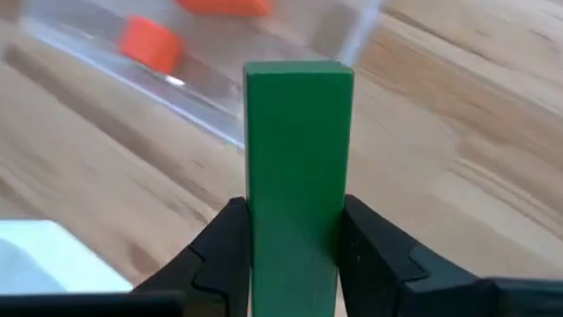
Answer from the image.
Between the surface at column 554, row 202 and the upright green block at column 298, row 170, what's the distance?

0.214 m

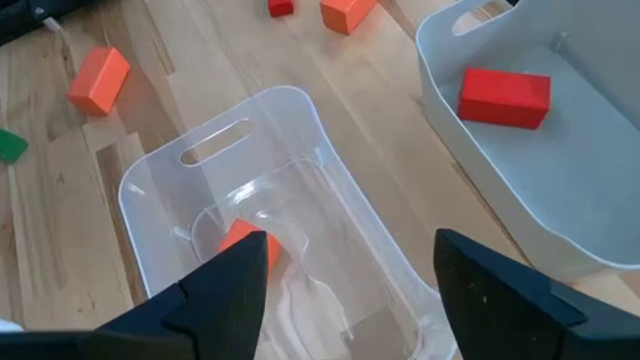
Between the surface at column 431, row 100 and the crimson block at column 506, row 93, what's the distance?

0.054 m

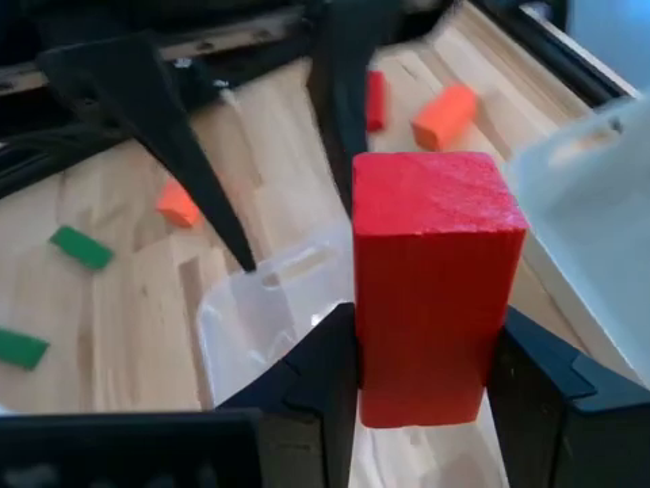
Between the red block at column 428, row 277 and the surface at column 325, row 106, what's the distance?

0.094 m

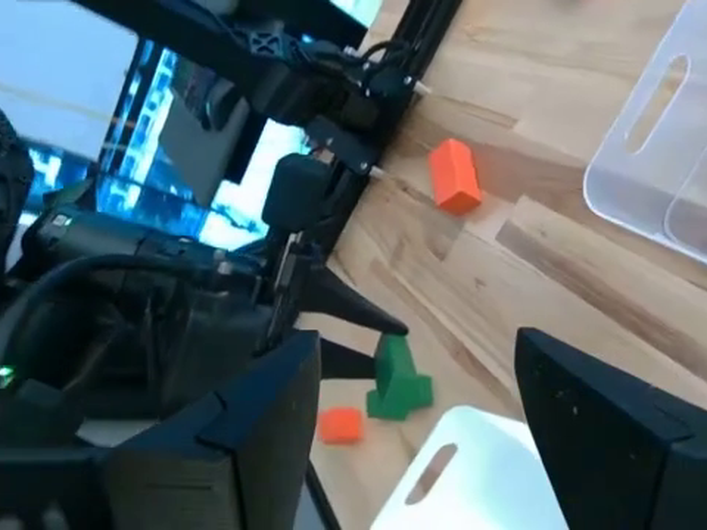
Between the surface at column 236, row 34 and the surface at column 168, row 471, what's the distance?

0.494 m

